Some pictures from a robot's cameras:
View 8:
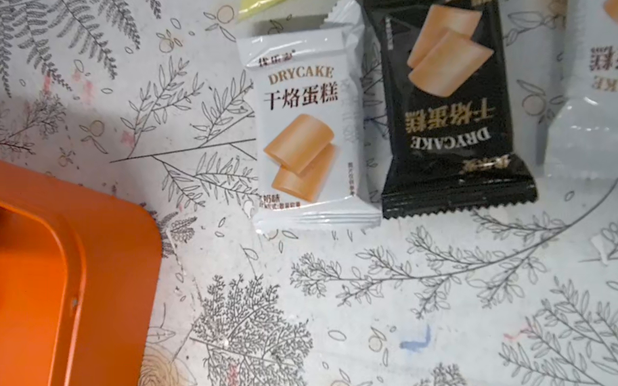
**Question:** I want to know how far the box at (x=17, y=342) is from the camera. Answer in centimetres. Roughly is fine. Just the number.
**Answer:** 25

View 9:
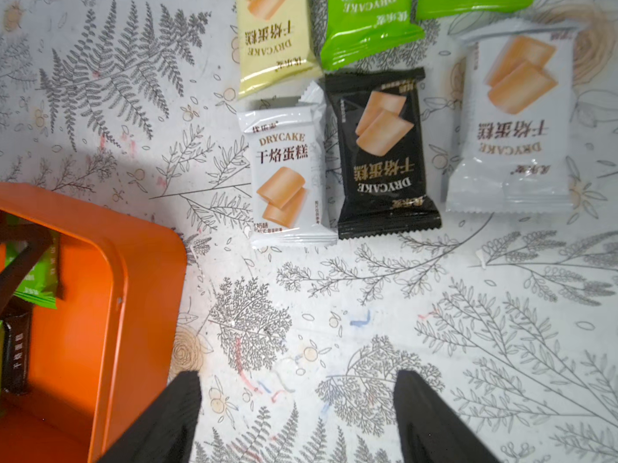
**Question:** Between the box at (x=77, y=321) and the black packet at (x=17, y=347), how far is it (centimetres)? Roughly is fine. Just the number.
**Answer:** 5

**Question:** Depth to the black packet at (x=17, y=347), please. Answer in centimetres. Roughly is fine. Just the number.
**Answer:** 23

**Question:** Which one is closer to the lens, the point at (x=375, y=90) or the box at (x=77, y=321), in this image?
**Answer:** point at (x=375, y=90)

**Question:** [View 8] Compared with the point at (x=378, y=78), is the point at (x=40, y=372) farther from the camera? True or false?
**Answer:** True.

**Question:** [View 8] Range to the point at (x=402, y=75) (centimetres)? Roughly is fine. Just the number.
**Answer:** 18

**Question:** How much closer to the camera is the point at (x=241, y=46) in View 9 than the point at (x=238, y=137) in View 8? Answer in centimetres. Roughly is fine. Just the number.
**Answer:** 4

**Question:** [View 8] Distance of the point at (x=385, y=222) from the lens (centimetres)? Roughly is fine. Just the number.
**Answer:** 19

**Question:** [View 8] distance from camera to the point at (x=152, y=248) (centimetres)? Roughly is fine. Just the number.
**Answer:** 22

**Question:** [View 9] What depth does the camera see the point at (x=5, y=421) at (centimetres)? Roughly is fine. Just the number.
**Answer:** 24

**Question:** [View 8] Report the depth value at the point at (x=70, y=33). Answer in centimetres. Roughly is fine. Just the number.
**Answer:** 23

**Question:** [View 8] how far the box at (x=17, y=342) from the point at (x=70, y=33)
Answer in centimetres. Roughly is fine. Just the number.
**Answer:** 16

